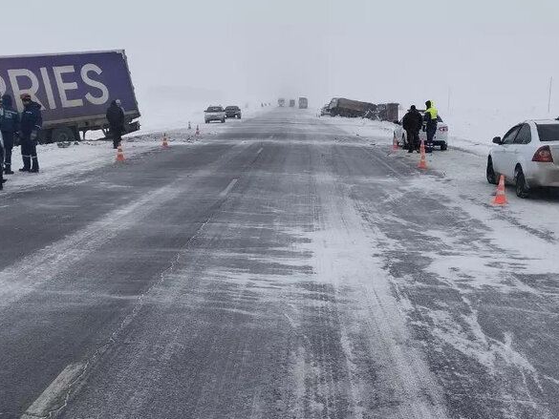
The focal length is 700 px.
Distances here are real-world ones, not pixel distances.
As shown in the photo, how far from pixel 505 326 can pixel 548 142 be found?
26.3 feet

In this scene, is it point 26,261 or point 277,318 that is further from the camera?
point 26,261

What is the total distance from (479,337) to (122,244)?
485 centimetres

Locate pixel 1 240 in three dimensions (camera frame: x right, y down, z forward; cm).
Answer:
(-359, 41, 894)

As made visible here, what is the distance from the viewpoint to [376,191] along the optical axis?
1444 cm

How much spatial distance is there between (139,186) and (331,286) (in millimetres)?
8575

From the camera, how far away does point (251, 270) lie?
7.56m

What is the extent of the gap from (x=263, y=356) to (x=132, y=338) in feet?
3.46

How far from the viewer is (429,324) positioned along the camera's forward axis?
5.83 metres

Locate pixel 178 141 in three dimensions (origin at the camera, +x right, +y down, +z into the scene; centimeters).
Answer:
(-437, -292, 3006)

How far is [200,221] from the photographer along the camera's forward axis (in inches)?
413

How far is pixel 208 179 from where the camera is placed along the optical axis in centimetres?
1589

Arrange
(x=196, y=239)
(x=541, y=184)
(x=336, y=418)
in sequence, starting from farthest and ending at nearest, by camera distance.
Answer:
(x=541, y=184) → (x=196, y=239) → (x=336, y=418)

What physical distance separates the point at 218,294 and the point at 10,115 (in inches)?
449

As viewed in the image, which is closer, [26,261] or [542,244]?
[26,261]

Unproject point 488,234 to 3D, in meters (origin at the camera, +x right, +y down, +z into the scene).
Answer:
(2.93, 0.35, 9.96)

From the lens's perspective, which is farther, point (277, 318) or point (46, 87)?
point (46, 87)

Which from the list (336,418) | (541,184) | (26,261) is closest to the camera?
(336,418)

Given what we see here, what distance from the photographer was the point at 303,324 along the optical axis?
5.78 metres

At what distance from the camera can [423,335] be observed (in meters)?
5.55

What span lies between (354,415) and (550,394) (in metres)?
1.35

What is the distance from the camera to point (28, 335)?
5356mm

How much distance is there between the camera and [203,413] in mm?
4112
